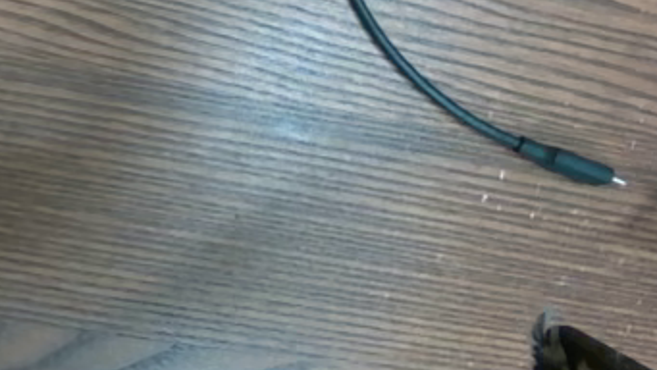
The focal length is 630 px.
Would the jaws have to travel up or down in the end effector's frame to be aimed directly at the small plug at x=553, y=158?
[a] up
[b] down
b
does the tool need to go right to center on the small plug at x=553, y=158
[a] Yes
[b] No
a
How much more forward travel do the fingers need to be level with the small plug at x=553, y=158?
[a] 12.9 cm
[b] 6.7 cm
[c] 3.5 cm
a
